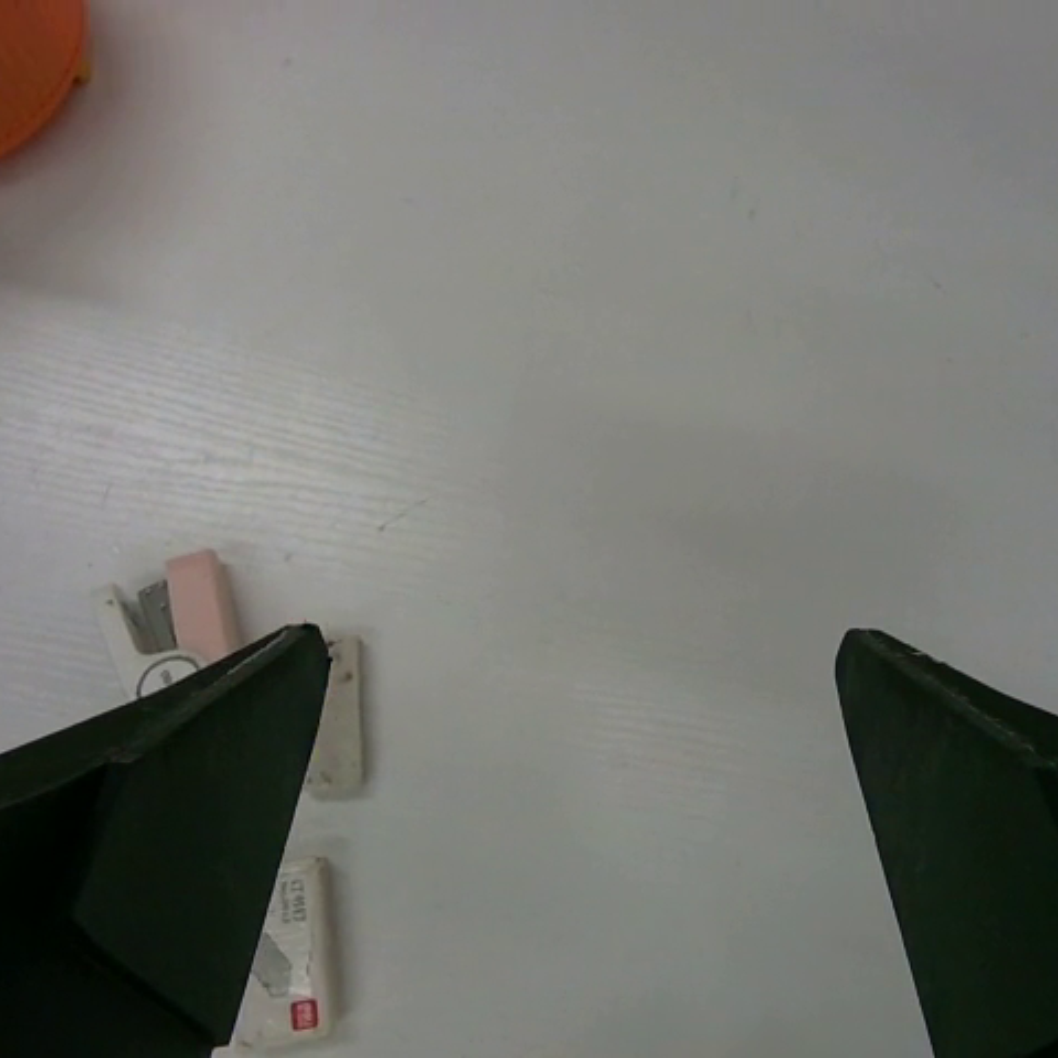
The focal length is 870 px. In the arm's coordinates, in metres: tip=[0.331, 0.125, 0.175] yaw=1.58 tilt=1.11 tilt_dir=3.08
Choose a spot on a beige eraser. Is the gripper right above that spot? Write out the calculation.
Beige eraser: pixel (199, 589)
Where the gripper would land: (521, 701)
Error right in the image ≈ -0.112 m
Error up in the image ≈ 0.035 m
Image right, in the arm's axes = (cos(yaw), sin(yaw)) = (cos(1.58), sin(1.58)) = (-0.009, 1.000)
Image up, in the arm's axes = (-sin(yaw), cos(yaw)) = (-1.000, -0.009)
Move = error right × image right + error up × image up = -0.112 × (-0.009, 1.000) + 0.035 × (-1.000, -0.009) = (-0.034, -0.112) m
Goal = tip + move = (0.331, 0.125) + (-0.034, -0.112) = (0.297, 0.013) m
Length of the move = √((-0.034)² + (-0.112)²) = 0.117 m
Lined up (within 0.02 m)? 0.117 ≥ 0.02, so no
